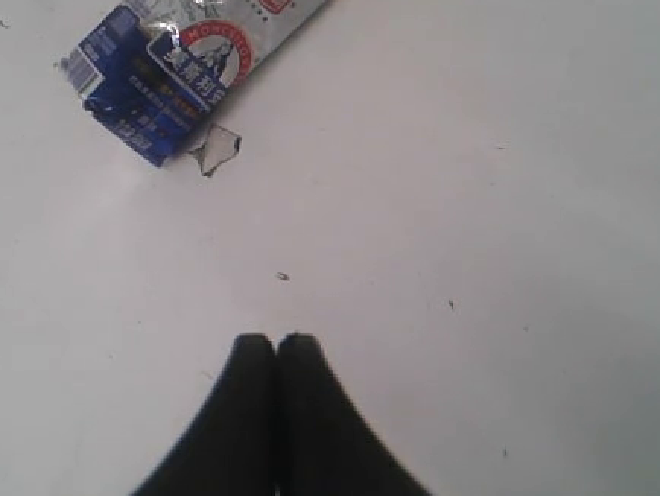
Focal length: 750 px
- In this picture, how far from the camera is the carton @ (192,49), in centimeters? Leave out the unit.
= 25.9
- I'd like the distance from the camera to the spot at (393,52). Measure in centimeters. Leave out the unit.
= 26.4
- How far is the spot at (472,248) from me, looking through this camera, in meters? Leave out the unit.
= 0.217
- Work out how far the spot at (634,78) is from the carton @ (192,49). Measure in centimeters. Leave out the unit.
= 14.2
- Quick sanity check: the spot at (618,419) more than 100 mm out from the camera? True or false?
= True
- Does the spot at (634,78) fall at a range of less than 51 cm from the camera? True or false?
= True
